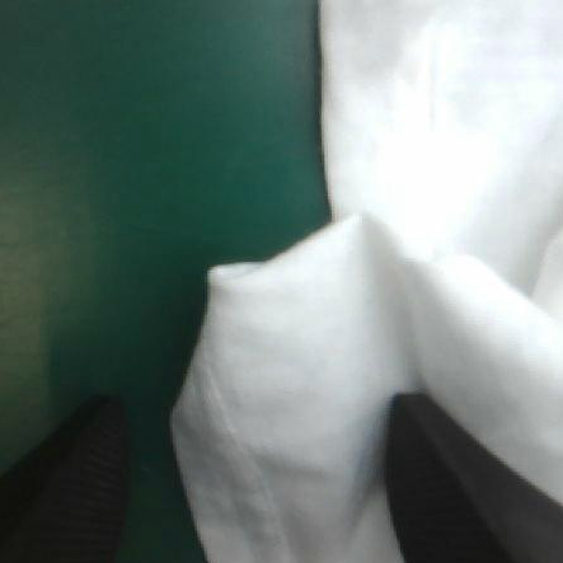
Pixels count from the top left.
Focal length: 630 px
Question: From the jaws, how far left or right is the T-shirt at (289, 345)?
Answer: Probably 0.4 cm to the right.

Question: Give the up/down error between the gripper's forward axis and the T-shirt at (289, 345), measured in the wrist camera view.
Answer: Roughly 2.2 cm up.

